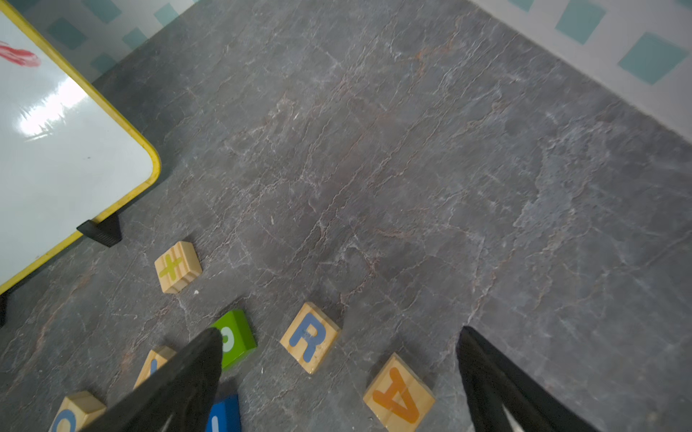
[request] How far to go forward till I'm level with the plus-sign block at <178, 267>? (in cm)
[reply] ~9.7 cm
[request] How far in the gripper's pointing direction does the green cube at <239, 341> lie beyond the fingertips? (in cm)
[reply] ~5.1 cm
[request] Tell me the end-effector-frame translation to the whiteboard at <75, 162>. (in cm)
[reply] 23.2 cm to the left / 2.8 cm up / 14.0 cm forward
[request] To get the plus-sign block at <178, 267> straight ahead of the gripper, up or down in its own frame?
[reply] Down
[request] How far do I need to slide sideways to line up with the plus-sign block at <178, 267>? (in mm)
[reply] 137 mm to the left
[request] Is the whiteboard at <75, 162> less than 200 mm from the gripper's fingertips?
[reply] No
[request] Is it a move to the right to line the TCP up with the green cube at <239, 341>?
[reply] No
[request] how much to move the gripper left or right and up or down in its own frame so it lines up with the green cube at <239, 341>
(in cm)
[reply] 7.3 cm to the left / 6.6 cm down
